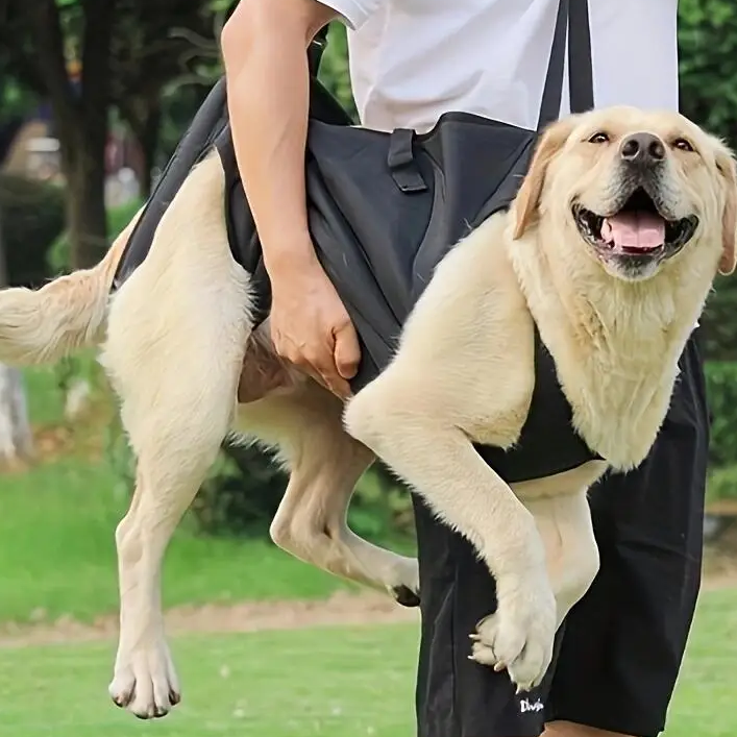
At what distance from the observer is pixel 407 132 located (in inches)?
179

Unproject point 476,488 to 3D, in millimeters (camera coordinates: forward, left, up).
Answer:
(4357, -147, -163)

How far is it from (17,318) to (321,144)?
101 centimetres

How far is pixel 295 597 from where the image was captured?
574 inches

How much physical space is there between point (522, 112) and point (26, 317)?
1.27 meters

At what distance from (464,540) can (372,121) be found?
673 mm

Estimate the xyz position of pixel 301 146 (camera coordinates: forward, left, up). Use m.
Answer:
(4.59, 0.10, 0.32)

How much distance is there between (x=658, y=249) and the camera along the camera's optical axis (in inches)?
166

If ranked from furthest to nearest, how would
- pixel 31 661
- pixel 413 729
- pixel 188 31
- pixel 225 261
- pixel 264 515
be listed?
pixel 188 31
pixel 264 515
pixel 31 661
pixel 413 729
pixel 225 261

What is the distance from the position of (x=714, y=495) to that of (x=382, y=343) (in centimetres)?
1193

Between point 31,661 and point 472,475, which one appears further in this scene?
point 31,661

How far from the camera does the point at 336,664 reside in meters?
11.9

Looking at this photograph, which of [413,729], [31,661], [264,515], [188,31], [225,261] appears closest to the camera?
[225,261]

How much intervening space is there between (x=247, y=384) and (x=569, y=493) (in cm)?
77

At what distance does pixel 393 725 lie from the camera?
10.2 m

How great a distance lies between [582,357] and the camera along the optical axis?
4.33 m

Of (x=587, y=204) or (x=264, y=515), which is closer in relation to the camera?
(x=587, y=204)

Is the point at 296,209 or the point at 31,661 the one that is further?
the point at 31,661

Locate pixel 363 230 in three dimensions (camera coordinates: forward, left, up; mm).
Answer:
(4511, 7, 194)

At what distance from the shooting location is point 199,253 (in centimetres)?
504

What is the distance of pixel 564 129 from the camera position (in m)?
4.30

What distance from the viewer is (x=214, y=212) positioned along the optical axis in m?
5.07

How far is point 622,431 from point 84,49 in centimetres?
1743
